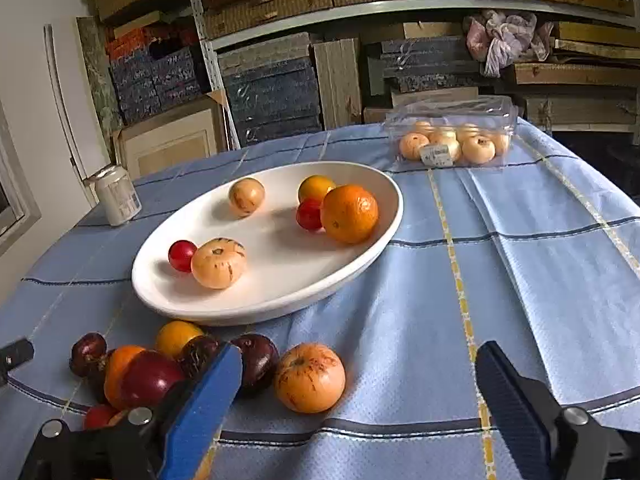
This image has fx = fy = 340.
Is the pale orange fruit at column 348, row 213 more than 2 centimeters in width?
yes

Moving the white oval plate at column 296, row 268 toward the small red tomato at column 182, row 250: is that a move to the left or to the right in this view?
left

To reach the small red tomato at column 182, row 250, does the pale orange fruit at column 348, row 213 need to go left or right, judging by the image?
left

